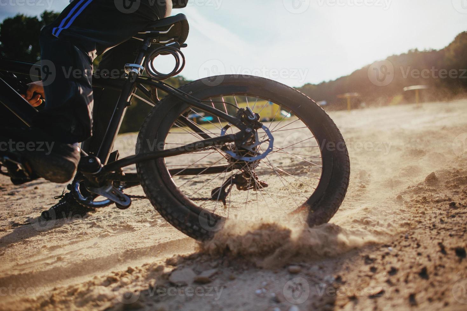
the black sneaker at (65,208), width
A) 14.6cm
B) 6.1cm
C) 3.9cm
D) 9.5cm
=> D)
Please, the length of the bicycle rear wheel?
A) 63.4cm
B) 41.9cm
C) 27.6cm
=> A)
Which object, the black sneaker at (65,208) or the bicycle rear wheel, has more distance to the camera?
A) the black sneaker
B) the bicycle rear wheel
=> A)
